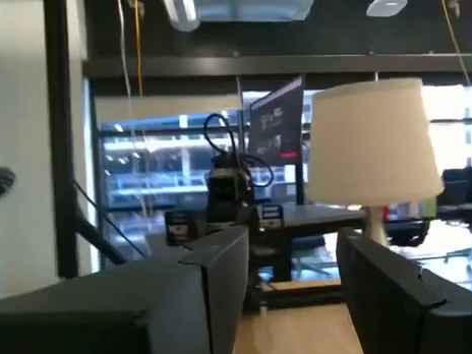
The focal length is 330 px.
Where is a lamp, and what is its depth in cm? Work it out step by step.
Pixel: (373, 169)
Edges: (308, 176), (432, 151)
Apparent span = sqrt((432 - 308)**2 + (176 - 151)**2) = 126 px
Actual span ~ 22.2 cm
Distance from the camera = focal length * actual span / apparent span = 330 * 22.2 / 126 = 58.1 cm
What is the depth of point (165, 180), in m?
3.50
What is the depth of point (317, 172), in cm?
62.2
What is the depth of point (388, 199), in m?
0.54
